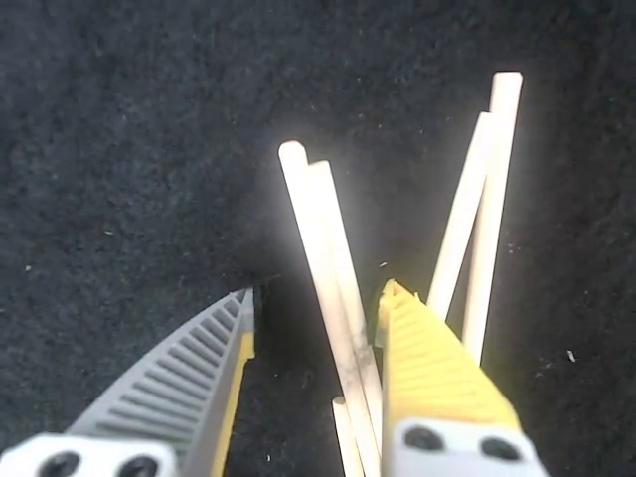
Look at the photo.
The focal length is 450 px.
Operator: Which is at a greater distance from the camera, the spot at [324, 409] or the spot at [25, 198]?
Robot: the spot at [324, 409]
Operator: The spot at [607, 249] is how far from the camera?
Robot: 12.4 centimetres
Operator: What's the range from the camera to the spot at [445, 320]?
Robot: 12.5 centimetres
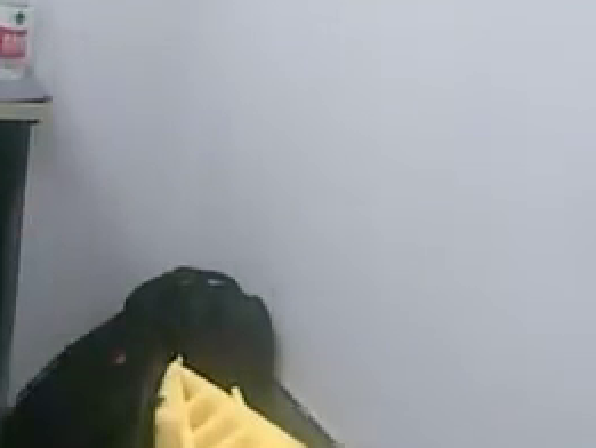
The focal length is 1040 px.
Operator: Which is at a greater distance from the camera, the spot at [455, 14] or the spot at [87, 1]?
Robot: the spot at [87, 1]
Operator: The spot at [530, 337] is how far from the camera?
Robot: 84.2 centimetres
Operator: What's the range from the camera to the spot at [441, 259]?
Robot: 93.1 centimetres
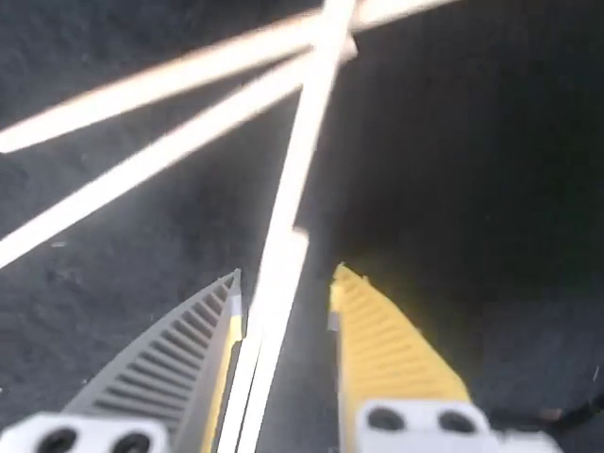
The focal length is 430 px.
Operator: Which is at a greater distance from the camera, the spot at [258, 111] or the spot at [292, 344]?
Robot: the spot at [292, 344]
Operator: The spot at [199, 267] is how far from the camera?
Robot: 13.6 centimetres
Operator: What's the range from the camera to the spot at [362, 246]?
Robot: 13.3 centimetres
